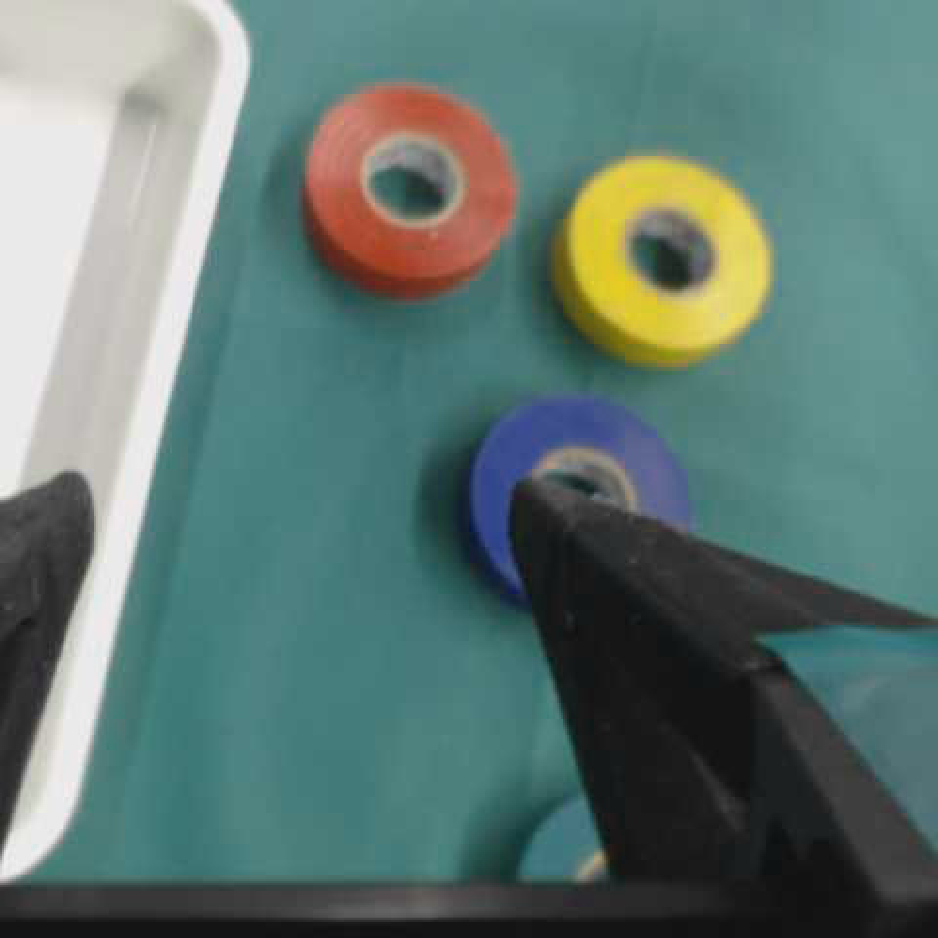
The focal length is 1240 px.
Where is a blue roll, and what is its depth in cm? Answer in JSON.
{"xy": [589, 444], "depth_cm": 41.2}
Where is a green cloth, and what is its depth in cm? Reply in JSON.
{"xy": [333, 704], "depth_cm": 39.3}
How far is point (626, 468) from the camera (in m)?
0.412
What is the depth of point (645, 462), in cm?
41.4
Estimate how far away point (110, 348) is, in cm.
40.3
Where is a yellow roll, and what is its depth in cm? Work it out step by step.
Position in the image: (675, 204)
Edges: (584, 187), (735, 337)
Size in the image = sqrt((735 - 584)**2 + (337 - 187)**2) = 213 px
True size ~ 7.4 cm
Distance from the camera = focal length * true size / size in the image = 1240 * 7.4 / 213 = 43.1 cm
